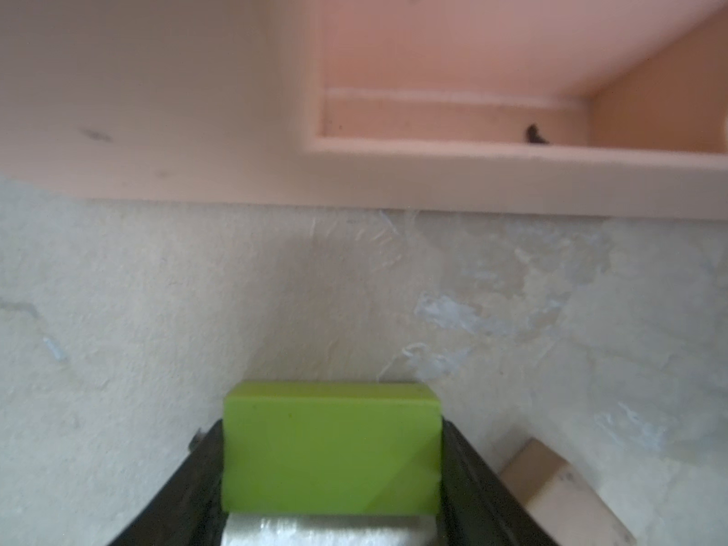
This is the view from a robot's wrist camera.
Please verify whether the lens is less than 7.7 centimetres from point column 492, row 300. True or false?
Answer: false
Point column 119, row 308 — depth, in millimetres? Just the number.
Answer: 92
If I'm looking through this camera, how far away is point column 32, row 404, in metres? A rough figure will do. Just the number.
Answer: 0.09
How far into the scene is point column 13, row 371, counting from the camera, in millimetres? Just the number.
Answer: 87
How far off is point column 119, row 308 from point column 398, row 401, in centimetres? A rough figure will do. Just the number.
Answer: 9
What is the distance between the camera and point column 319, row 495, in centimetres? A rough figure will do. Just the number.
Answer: 8
